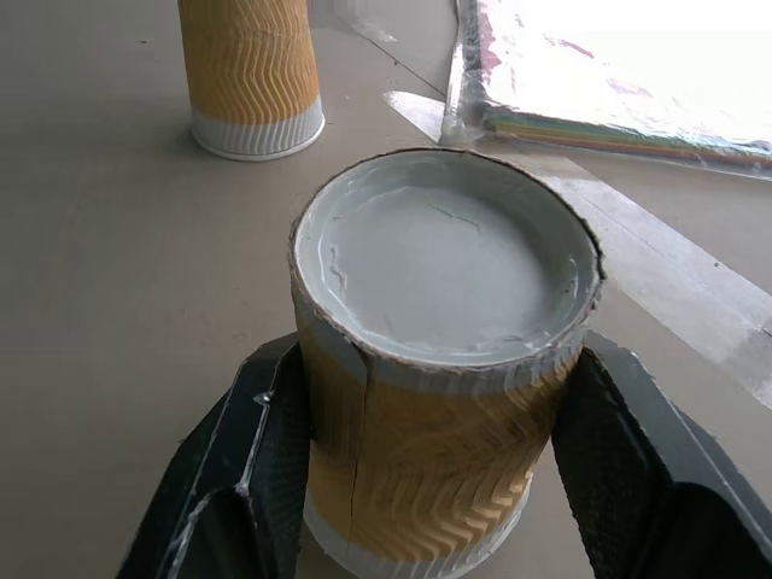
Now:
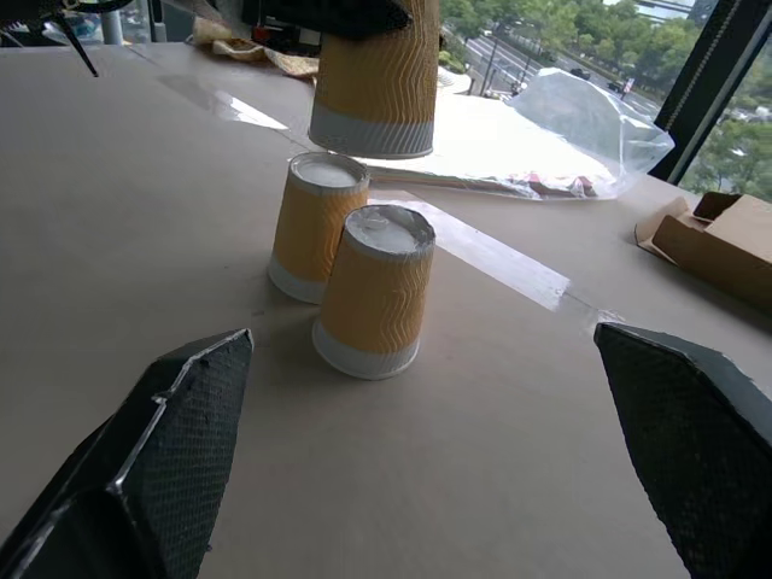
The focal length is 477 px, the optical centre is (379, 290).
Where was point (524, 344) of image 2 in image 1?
out of view
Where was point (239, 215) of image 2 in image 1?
[252, 194]
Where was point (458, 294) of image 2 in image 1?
hidden
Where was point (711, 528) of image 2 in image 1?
on the gripper
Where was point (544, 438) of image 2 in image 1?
out of view
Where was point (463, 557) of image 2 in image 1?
out of view
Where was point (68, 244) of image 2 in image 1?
out of view
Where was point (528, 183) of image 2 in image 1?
out of view
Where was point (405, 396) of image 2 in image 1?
out of view
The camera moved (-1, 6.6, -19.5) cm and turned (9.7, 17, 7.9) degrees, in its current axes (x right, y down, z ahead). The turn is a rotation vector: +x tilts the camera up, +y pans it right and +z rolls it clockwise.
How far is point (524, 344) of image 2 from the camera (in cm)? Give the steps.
In image 1: out of view, so can't triangulate
Estimated depth: about 32.0 cm
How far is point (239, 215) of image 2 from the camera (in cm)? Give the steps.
In image 1: (252, 194)
Lens distortion: small
Without the rotation = (252, 194) rotated by (-9.7, -17, -7.9) degrees = (78, 300)
Shift in x = 78 - 239 = -161 px
Pixels from centre = 78 - 379 = -301 px
Depth = (focal length * move right - pixels from centre * move ahead) / shift = (477 * (-1) - (-301) * (-19.5)) / (-161) = (-477 - 5869.5) / (-161) = -6346.5 / (-161) = 39.4 cm
